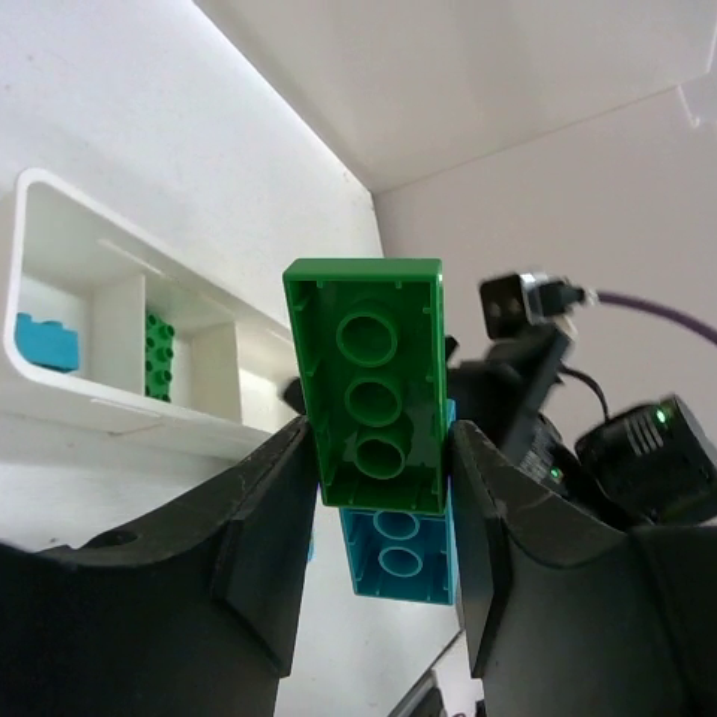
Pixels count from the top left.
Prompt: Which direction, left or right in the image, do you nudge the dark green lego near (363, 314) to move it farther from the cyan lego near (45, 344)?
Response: right

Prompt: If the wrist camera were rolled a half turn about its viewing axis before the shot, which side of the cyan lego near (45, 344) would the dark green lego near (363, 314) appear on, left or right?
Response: left

